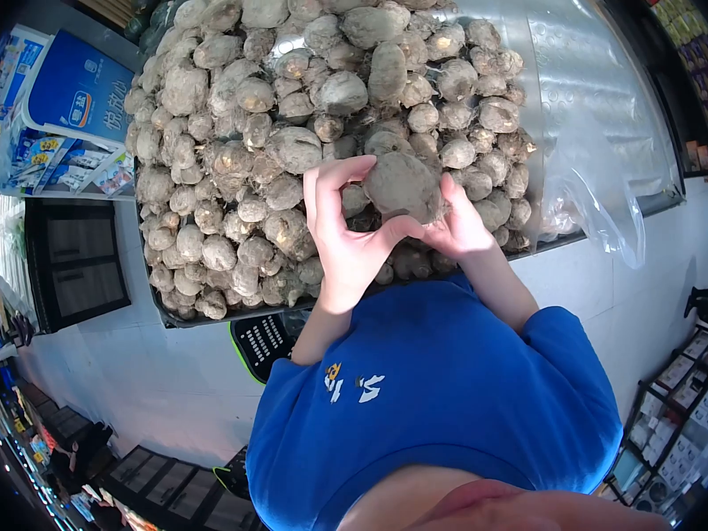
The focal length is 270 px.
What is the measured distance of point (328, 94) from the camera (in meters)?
0.269

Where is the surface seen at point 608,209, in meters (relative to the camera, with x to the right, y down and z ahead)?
(0.482, -0.101, 0.336)

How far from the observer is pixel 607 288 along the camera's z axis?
124.0cm

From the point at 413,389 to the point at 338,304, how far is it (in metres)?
0.106

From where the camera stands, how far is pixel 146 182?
367 mm

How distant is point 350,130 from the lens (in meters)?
0.342

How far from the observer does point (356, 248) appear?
21.0 centimetres

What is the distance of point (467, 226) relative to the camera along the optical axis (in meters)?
0.237

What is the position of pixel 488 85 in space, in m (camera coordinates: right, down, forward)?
(0.184, -0.244, 0.278)

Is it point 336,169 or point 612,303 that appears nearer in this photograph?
point 336,169

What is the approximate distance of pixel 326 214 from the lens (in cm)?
18.8

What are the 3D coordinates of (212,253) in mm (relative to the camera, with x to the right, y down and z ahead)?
(-228, -17, 396)

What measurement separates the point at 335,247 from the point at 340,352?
0.136 m

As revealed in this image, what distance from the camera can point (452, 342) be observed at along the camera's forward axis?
253 mm

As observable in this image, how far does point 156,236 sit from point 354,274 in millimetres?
378

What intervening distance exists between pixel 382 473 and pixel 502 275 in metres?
0.241

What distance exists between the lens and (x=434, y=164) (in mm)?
335

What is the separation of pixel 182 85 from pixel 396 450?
47.1 centimetres

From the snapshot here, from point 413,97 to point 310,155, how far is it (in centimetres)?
15.4
